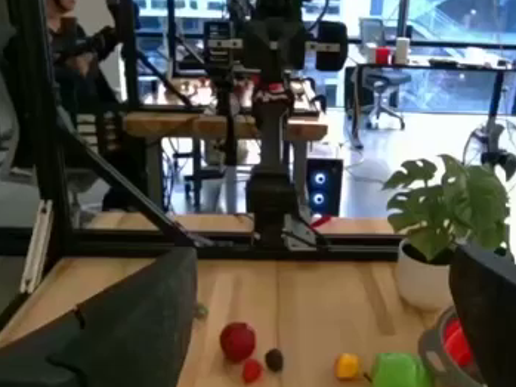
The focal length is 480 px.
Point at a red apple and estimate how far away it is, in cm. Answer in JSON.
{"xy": [238, 338], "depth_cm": 59.3}
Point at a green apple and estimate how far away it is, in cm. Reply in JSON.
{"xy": [402, 386], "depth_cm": 49.9}
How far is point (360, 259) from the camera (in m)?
0.853
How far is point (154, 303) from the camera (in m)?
0.080
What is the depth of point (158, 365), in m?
0.083
